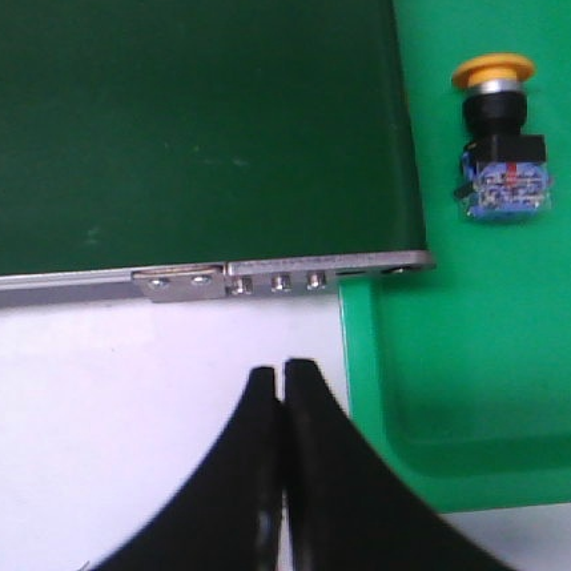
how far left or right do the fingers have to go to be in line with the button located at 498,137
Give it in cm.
9.6 centimetres right
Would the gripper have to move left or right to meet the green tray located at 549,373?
Right
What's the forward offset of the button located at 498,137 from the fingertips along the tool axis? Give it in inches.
7.9 inches
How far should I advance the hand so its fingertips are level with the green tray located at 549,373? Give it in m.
0.168 metres
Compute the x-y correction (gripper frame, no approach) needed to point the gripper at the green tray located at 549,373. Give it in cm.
12.2 centimetres right, 9.6 centimetres down
